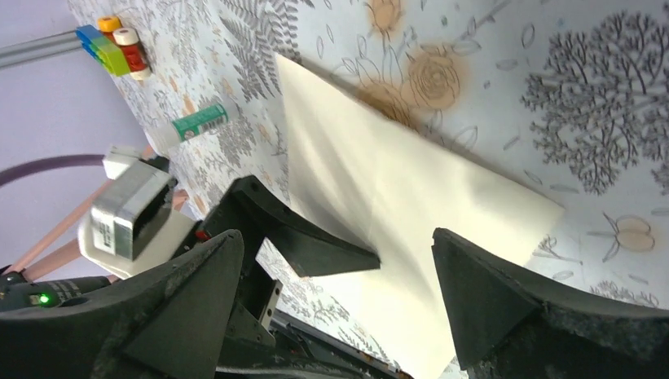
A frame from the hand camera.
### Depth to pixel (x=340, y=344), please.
0.503m

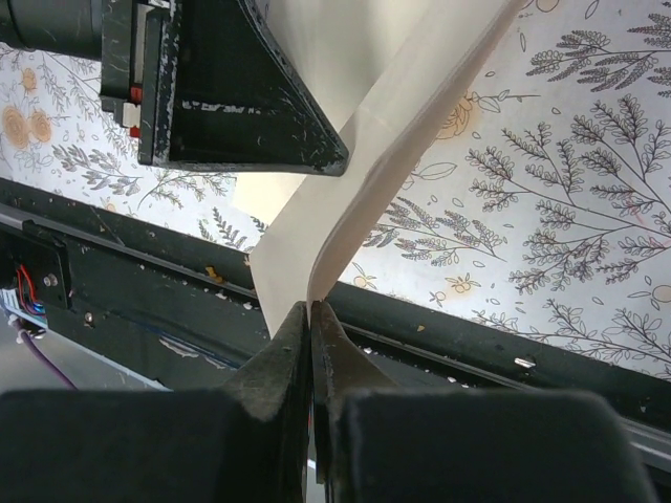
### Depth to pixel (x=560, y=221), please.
0.234m

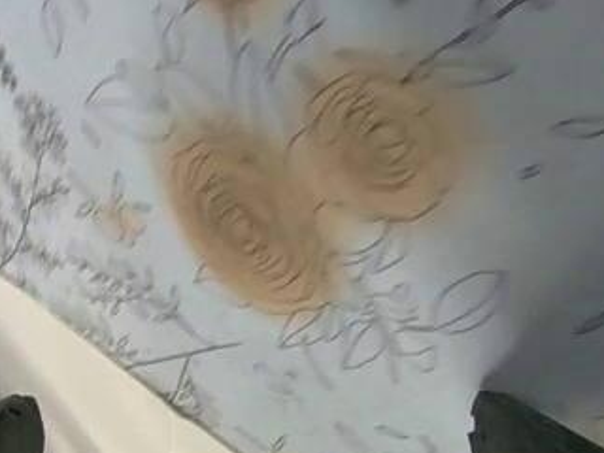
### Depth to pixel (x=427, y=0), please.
0.115m

